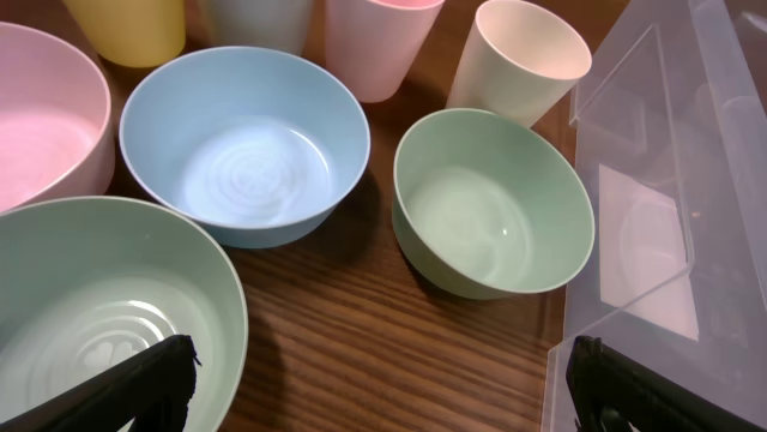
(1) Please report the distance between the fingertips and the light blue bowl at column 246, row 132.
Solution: roughly 19.6 cm
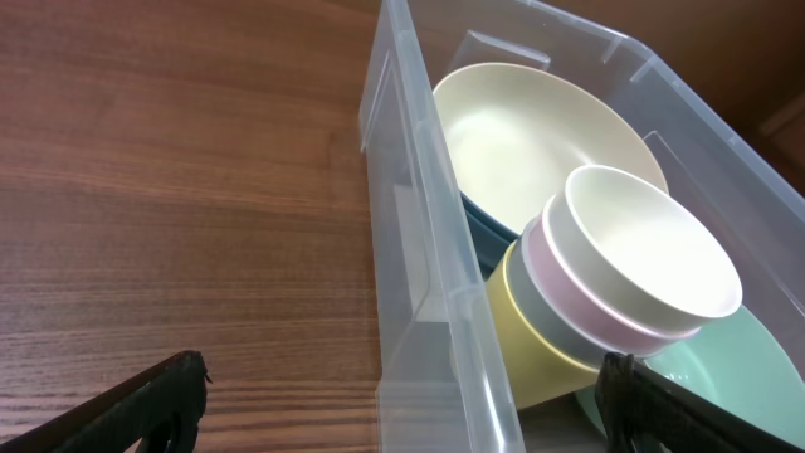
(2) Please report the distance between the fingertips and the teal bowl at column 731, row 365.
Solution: roughly 27.0 cm
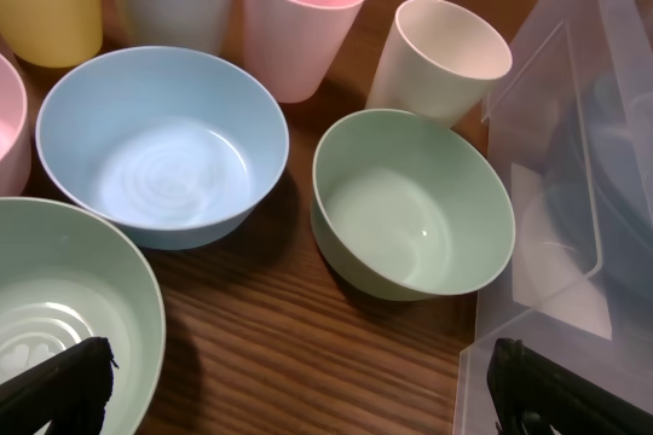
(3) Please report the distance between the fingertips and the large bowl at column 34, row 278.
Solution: roughly 15.2 cm
